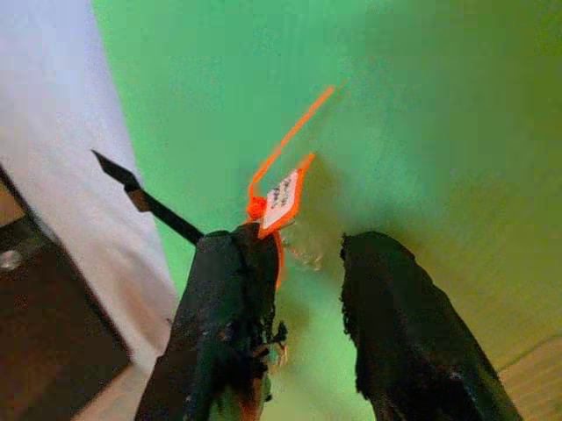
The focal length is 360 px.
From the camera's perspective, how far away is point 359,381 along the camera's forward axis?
0.070 metres

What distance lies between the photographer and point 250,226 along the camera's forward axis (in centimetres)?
9.4

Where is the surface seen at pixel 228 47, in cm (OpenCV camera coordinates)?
(-1.3, -4.0, 9.0)

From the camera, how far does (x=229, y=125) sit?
0.350 ft

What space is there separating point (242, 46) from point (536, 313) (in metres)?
0.094

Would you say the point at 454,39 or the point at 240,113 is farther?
the point at 240,113

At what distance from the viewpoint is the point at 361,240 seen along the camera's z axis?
0.088m

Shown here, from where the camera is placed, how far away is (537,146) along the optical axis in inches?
2.48

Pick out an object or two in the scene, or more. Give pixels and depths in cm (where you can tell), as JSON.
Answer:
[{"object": "orange tag", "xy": [283, 197], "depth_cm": 9.3}, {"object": "small clear hook", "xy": [306, 253]}]

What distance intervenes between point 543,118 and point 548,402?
80mm

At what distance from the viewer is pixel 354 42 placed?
0.229 feet

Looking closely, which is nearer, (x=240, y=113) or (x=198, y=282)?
(x=198, y=282)

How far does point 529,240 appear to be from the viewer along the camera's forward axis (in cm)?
7.3

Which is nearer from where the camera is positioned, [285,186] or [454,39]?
[454,39]

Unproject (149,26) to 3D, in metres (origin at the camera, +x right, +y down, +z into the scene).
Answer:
(-0.038, -0.052, 0.103)

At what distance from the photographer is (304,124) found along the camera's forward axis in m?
0.089

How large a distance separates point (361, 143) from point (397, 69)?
0.063ft
